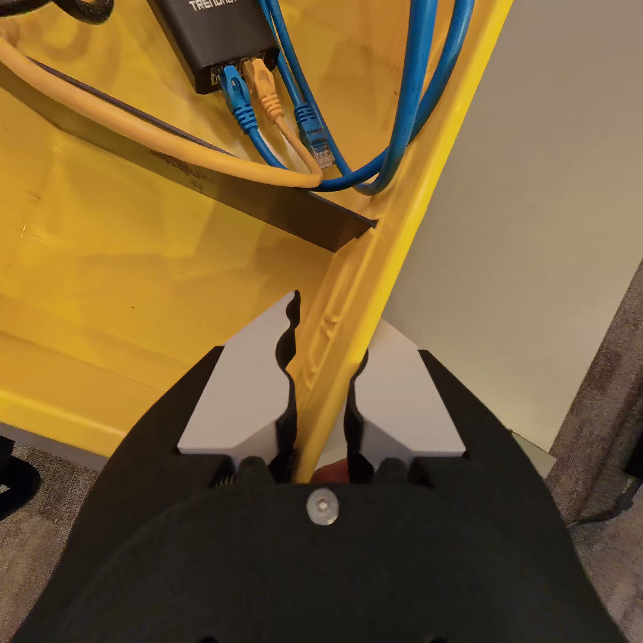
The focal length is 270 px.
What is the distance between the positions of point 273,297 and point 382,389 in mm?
118

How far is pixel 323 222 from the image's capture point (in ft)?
0.45

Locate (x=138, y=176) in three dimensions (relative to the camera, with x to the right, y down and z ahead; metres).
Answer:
(-0.113, -0.089, 0.166)

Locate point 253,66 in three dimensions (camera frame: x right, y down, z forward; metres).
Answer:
(-0.035, -0.132, 0.140)

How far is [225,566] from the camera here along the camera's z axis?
4.2 centimetres

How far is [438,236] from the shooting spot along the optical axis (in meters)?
0.19

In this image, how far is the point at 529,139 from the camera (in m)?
0.19

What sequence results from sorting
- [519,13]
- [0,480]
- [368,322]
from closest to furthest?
[368,322] → [519,13] → [0,480]

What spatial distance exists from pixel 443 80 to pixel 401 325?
133 mm

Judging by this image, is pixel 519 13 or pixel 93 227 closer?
pixel 93 227

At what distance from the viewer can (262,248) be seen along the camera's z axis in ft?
0.58

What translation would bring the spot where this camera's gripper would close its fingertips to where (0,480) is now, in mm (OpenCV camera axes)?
(-435, 230, 213)

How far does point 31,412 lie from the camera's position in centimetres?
12.8

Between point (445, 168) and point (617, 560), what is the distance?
171.4cm

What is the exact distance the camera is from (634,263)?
0.21 metres

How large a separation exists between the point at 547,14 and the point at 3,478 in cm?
75.2

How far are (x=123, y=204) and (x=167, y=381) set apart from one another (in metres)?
0.11

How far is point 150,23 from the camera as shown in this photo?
15.8cm

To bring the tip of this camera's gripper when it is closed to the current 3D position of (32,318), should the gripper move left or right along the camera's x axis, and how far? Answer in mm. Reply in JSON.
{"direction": "left", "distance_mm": 179}

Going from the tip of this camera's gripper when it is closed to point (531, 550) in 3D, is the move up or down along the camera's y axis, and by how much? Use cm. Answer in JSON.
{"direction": "down", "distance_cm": 5.5}

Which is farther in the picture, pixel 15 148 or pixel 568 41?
pixel 568 41

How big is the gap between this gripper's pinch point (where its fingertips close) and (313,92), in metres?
0.13

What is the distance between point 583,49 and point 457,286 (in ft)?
0.63

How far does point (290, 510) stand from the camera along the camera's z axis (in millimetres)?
49

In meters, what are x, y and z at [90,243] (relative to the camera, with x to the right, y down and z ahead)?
(-0.143, -0.048, 0.167)

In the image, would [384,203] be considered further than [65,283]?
No

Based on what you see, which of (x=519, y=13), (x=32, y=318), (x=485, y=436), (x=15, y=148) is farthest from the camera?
(x=519, y=13)
